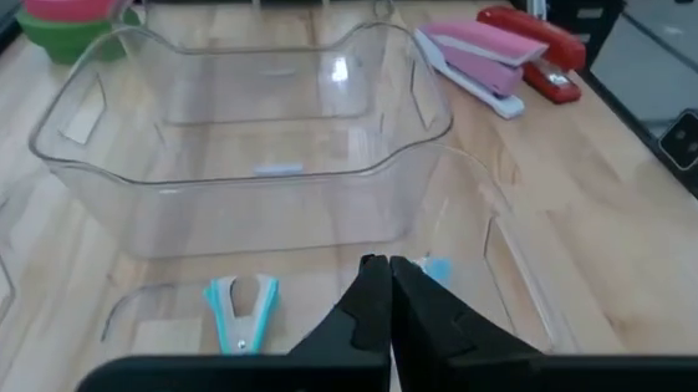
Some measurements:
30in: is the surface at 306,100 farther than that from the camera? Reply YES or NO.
NO.
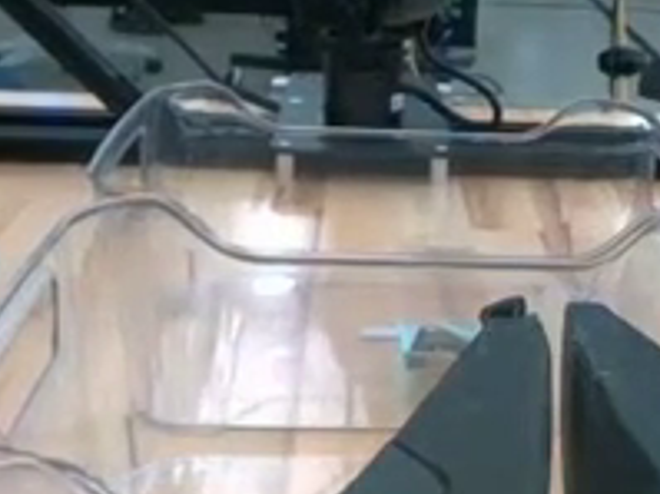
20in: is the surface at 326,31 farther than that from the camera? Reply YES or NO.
YES.
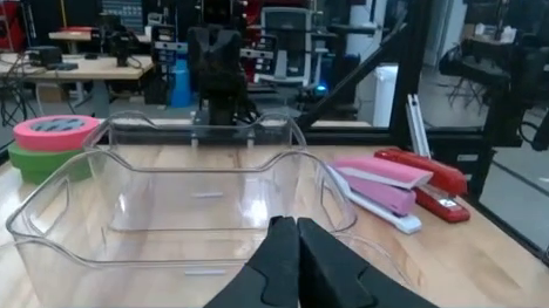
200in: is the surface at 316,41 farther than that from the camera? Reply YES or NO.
NO.
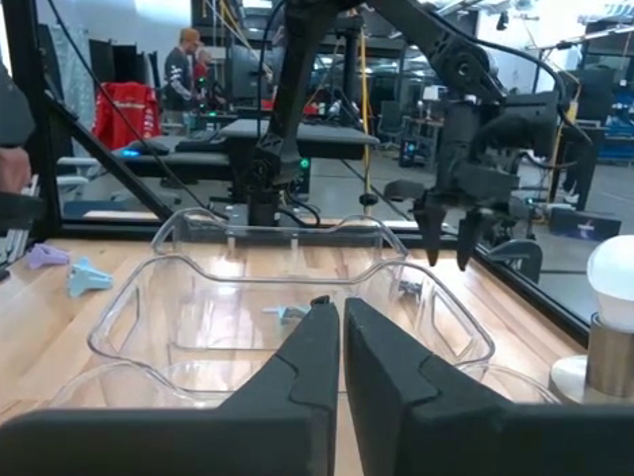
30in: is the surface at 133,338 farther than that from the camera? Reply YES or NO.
NO.
